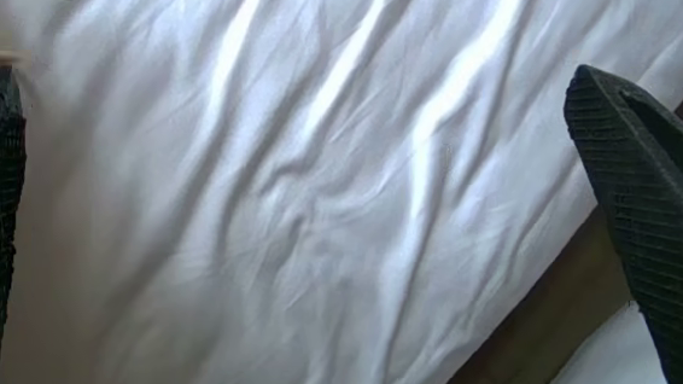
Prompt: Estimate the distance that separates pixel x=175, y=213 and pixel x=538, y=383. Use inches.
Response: ~33 inches

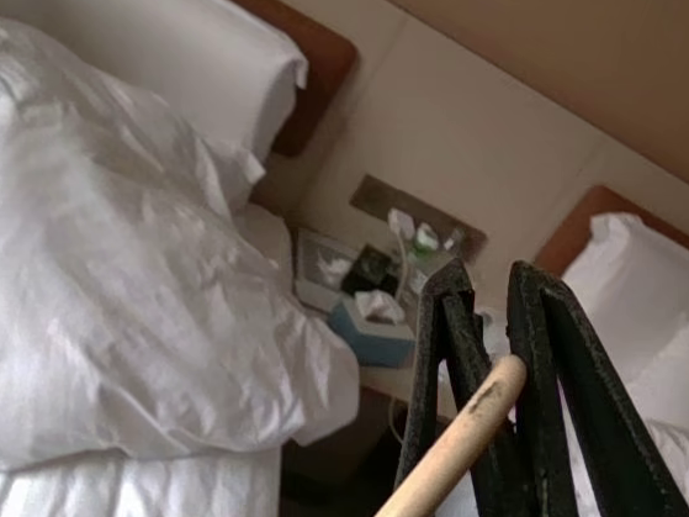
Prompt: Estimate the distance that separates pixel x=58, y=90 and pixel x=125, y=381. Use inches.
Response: ~16 inches

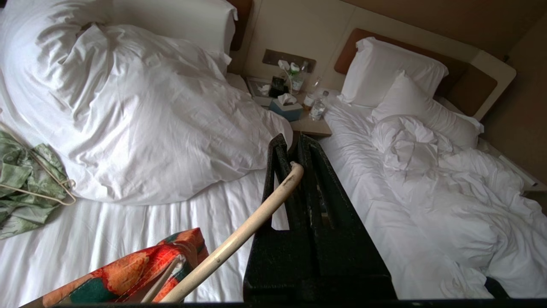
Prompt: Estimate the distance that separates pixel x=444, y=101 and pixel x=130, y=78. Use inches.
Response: ~91 inches

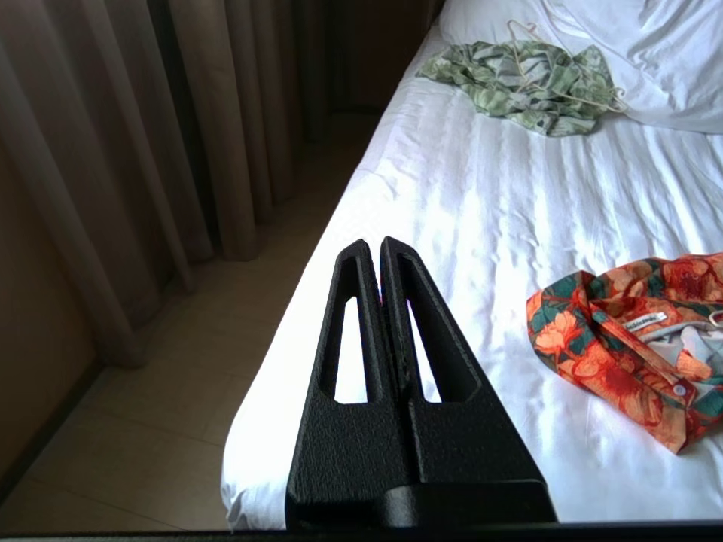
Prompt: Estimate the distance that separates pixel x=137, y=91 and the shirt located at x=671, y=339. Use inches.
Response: ~42 inches

